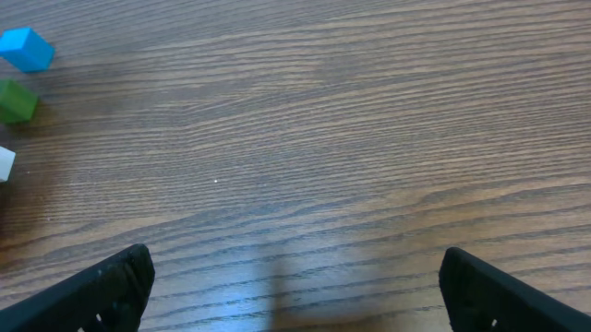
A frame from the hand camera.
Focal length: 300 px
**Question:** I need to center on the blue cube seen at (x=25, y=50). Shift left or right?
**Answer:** left

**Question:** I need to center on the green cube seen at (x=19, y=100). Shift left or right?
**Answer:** left

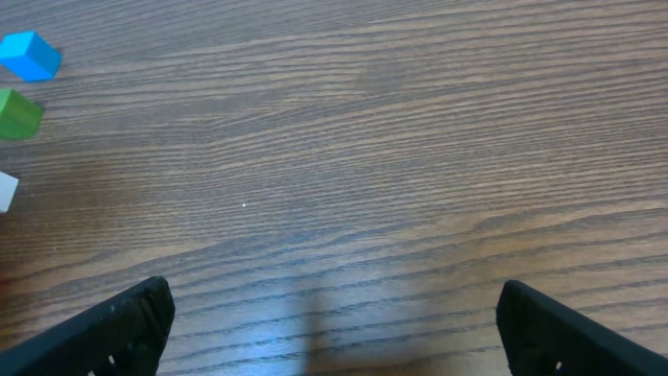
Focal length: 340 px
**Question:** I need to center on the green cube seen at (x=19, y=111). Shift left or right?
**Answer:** left

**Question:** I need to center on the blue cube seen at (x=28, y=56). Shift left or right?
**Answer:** left

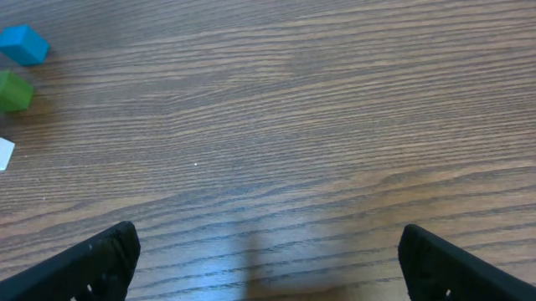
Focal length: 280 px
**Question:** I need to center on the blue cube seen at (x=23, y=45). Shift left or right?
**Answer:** left

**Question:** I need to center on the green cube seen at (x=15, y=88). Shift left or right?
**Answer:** left

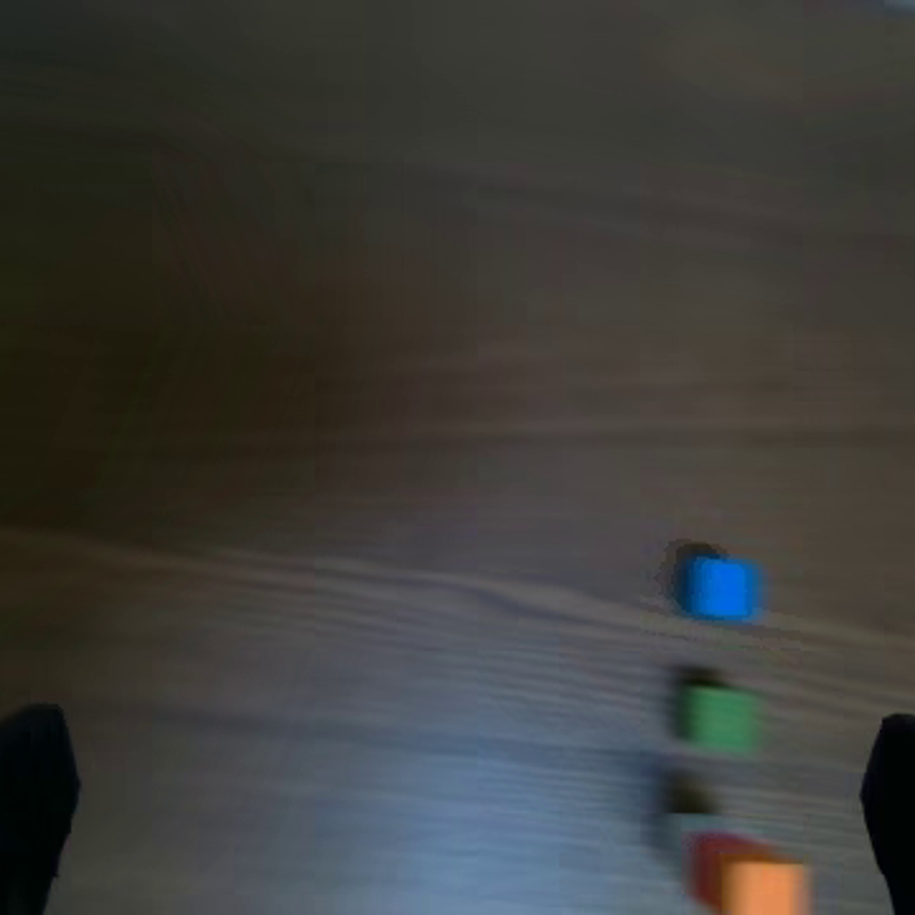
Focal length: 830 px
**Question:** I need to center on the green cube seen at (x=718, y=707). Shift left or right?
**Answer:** right

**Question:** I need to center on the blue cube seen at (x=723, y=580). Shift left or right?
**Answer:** right

